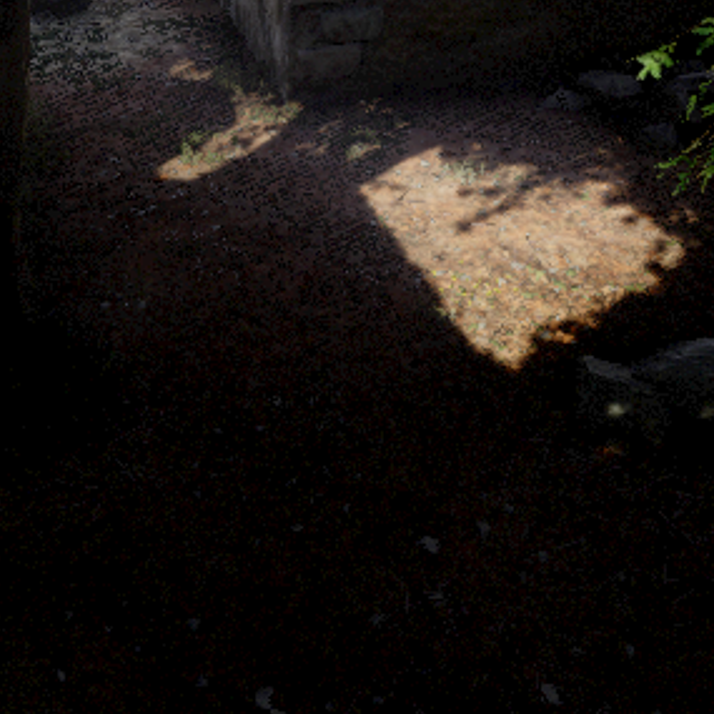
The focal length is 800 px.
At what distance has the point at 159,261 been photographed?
686cm

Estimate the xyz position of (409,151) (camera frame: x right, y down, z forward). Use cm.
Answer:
(51, -223, 866)

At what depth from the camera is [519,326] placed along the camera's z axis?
632cm

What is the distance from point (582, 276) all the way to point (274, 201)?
2845mm

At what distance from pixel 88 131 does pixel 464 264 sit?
16.0 ft

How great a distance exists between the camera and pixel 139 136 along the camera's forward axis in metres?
8.66

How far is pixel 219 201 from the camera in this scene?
7.68m

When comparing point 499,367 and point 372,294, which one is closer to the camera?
point 499,367

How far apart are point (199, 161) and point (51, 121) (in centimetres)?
201

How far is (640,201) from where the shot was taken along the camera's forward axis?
26.0 feet

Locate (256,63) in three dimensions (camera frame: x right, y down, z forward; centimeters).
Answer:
(-132, -384, 1011)

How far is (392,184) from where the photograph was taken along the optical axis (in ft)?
26.5

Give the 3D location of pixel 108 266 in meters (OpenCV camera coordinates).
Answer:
(-2.20, -0.82, 6.77)

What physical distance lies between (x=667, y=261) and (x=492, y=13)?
4.20 m

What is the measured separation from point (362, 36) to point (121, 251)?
13.6 ft

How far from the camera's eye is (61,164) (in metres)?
8.27

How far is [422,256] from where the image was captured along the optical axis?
7063mm

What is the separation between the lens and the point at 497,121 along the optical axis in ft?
30.3

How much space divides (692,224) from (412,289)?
2.71 meters
